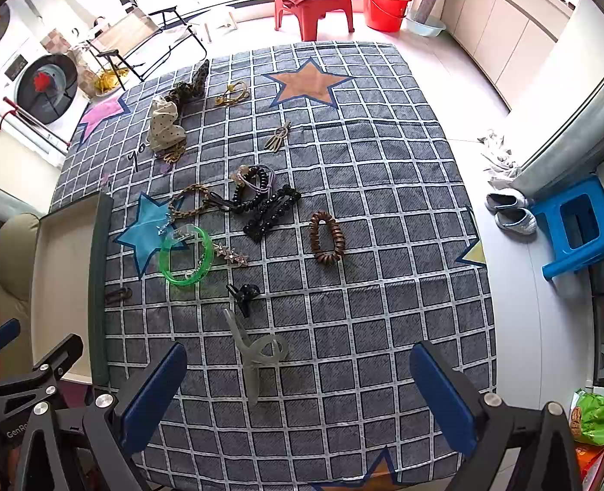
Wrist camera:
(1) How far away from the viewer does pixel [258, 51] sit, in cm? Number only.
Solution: 44.4
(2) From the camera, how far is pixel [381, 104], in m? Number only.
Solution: 0.373
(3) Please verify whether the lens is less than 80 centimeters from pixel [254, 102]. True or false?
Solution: true
